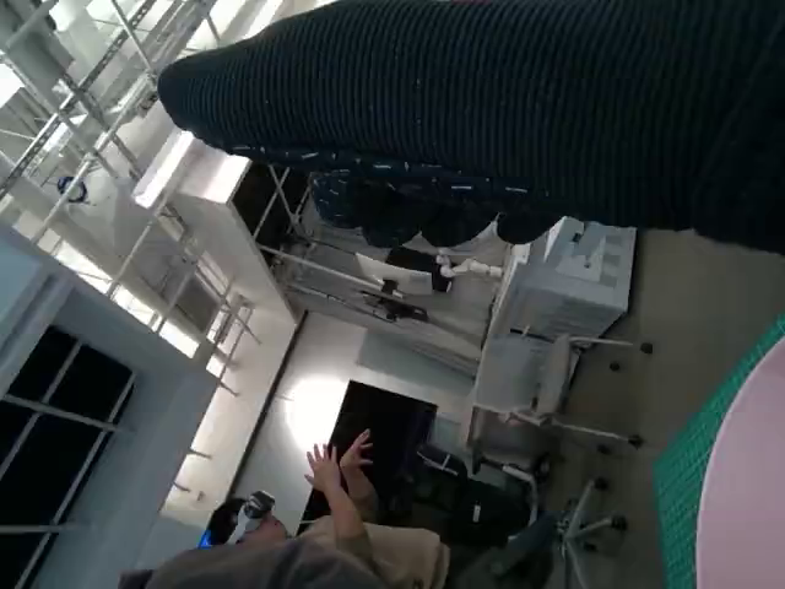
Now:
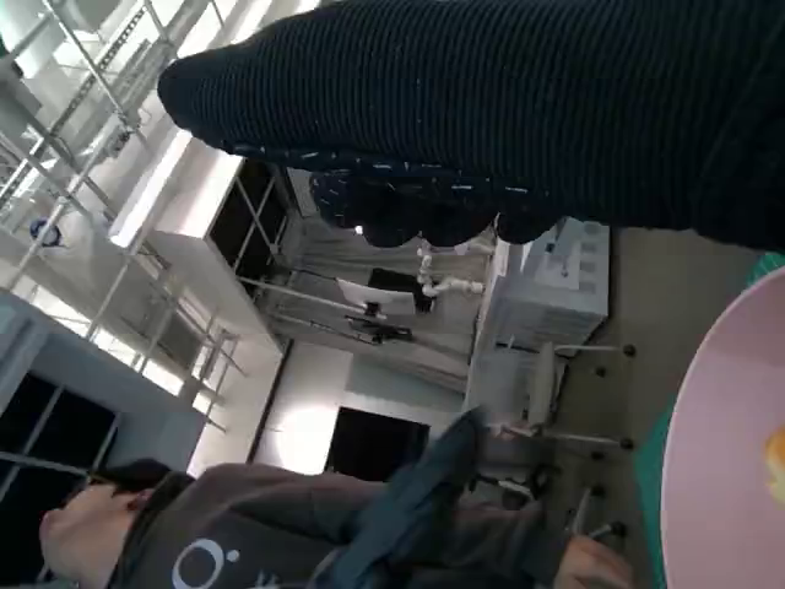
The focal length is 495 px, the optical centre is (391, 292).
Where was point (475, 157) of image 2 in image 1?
on the gripper
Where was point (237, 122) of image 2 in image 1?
on the gripper
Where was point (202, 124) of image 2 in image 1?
on the gripper
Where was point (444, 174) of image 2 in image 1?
on the gripper
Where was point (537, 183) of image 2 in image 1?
on the gripper
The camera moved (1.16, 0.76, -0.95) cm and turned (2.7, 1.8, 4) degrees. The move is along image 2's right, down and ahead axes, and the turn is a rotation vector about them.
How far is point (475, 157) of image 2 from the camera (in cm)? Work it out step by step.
Match in image 1: it moves with the camera, so can't triangulate
Depth ≈ 8.0 cm
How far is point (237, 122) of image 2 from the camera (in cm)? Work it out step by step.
Match in image 1: it moves with the camera, so can't triangulate
Depth ≈ 8.8 cm
